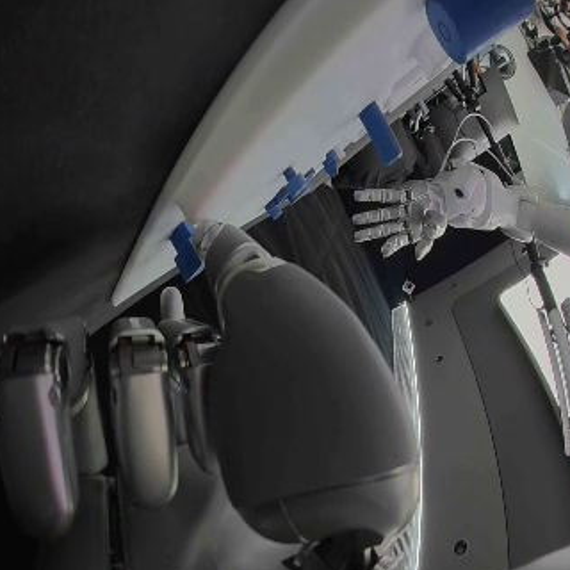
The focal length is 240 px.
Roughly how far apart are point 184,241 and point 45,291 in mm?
78

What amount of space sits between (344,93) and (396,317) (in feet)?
10.334

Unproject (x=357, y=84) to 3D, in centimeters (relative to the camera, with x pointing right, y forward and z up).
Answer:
(3.7, 9.8, 7.5)

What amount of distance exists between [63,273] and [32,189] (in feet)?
0.174

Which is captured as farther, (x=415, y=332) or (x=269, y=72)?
(x=415, y=332)

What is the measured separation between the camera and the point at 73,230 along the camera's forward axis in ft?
0.206

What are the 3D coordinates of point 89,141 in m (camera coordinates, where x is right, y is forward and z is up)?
(-0.049, 0.044, 0.031)

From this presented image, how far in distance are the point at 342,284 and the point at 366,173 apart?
0.633 metres

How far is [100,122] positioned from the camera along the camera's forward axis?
43 millimetres

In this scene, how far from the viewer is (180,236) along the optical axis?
0.129m

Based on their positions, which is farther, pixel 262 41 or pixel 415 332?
pixel 415 332

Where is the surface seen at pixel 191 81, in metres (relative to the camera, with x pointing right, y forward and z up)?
(-0.025, 0.058, 0.049)

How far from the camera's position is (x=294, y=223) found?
4.373 ft

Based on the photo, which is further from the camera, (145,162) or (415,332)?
(415,332)

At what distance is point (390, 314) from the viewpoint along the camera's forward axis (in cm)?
300.8

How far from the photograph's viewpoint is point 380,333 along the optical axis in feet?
7.579

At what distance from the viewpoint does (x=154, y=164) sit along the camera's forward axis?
0.252 ft

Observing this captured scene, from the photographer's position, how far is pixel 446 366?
78.00 inches

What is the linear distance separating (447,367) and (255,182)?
248.2 cm

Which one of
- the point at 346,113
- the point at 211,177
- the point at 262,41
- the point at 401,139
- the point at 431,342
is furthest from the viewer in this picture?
the point at 431,342

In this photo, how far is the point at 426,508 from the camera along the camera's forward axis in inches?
48.86

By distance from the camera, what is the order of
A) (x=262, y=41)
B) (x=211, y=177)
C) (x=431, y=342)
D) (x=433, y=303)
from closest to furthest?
(x=262, y=41)
(x=211, y=177)
(x=431, y=342)
(x=433, y=303)

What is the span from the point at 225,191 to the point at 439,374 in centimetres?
248.4
